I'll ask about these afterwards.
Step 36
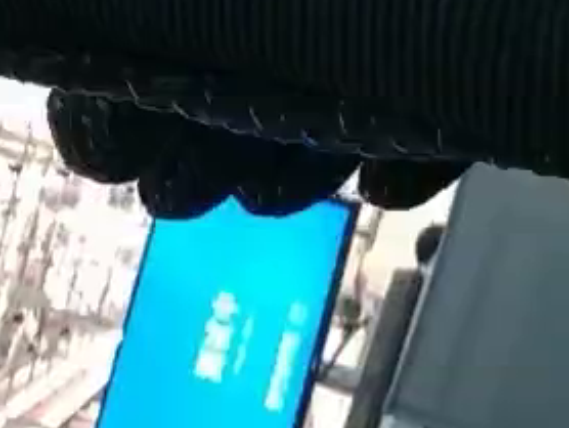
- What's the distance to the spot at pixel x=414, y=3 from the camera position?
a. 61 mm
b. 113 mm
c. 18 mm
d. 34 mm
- a
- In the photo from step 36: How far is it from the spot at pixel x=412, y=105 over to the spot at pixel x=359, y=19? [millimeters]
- 8 mm
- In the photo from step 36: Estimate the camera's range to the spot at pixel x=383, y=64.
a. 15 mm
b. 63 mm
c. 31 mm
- b
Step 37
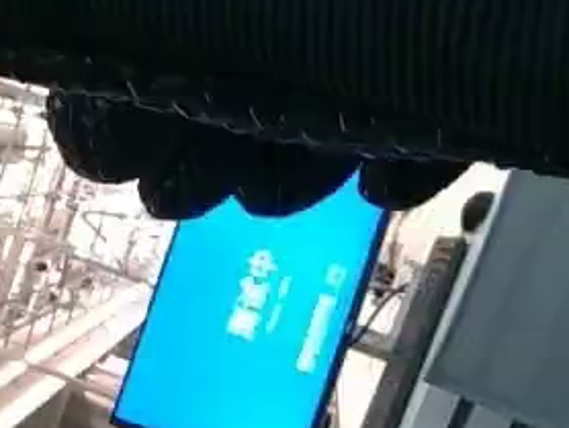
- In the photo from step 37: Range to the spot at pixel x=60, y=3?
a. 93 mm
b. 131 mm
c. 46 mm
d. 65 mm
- d
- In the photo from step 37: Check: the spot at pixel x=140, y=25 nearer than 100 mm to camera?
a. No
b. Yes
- b
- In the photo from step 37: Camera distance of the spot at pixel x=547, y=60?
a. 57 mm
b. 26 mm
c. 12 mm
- a
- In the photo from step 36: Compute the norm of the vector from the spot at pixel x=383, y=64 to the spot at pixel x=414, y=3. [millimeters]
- 5 mm
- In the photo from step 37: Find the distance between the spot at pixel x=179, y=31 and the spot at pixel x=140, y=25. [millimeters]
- 3 mm
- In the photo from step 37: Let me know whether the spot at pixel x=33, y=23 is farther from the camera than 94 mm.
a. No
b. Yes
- a
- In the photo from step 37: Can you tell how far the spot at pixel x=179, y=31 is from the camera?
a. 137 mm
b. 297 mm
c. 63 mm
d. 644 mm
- c
